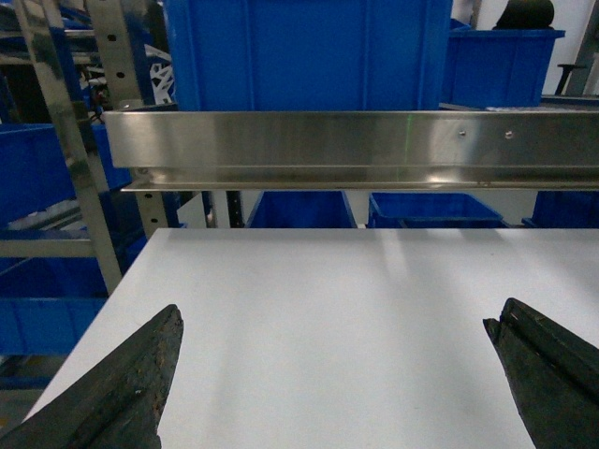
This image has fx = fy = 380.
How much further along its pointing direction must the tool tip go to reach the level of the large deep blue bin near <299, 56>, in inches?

16.2

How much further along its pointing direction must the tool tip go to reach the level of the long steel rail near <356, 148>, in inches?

15.0

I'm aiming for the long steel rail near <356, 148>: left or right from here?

right

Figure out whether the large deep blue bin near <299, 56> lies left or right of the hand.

left

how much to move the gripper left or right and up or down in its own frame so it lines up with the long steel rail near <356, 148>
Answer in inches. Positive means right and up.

2.0, -3.1

